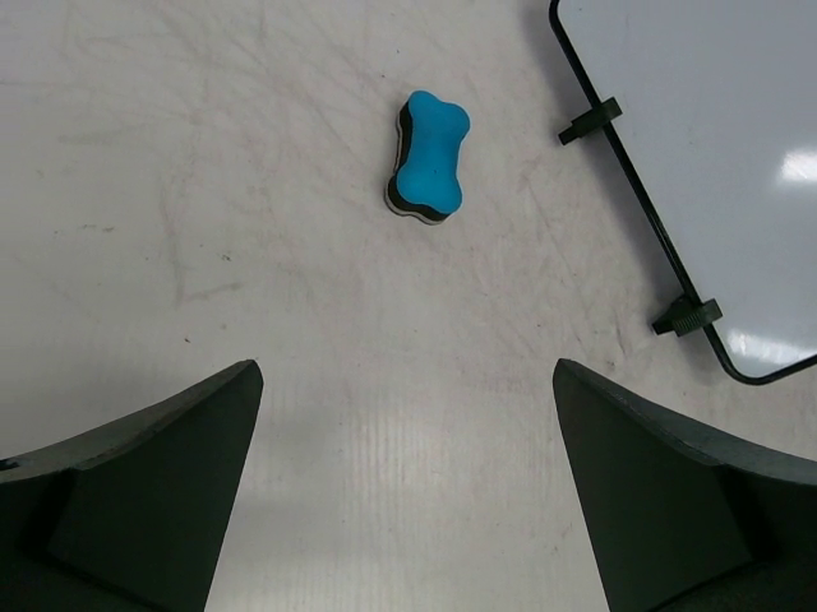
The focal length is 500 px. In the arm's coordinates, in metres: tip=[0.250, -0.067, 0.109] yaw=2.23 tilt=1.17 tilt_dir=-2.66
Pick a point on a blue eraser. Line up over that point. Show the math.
Blue eraser: at (424, 190)
Going straight down, the gripper lands at: (325, 399)
Error right in the picture ≈ 0.044 m
Error up in the picture ≈ 0.111 m
Picture right, in the arm's axes = (cos(yaw), sin(yaw)) = (cos(2.23), sin(2.23)) = (-0.612, 0.790)
Picture up, in the arm's axes = (-sin(yaw), cos(yaw)) = (-0.790, -0.612)
Move = error right * picture right + error up * picture up = 0.044 * (-0.612, 0.790) + 0.111 * (-0.790, -0.612) = (-0.115, -0.033) m
Target = tip + move = (0.250, -0.067) + (-0.115, -0.033) = (0.135, -0.100) m
Length of the move = sqrt((-0.115)^2 + (-0.033)^2) = 0.120 m
Lined up before the move (within 0.02 m)? 0.120 >= 0.02, so no
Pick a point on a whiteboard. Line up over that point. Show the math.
Whiteboard: at (710, 79)
Going straight down, the gripper lands at: (325, 399)
Error right in the picture ≈ 0.232 m
Error up in the picture ≈ 0.209 m
Picture right, in the arm's axes = (cos(yaw), sin(yaw)) = (cos(2.23), sin(2.23)) = (-0.612, 0.790)
Picture up, in the arm's axes = (-sin(yaw), cos(yaw)) = (-0.790, -0.612)
Move = error right * picture right + error up * picture up = 0.232 * (-0.612, 0.790) + 0.209 * (-0.790, -0.612) = (-0.307, 0.055) m
Target = tip + move = (0.250, -0.067) + (-0.307, 0.055) = (-0.057, -0.012) m
Length of the move = sqrt((-0.307)^2 + 0.055^2) = 0.312 m
Lined up before the move (within 0.02 m)? 0.312 >= 0.02, so no
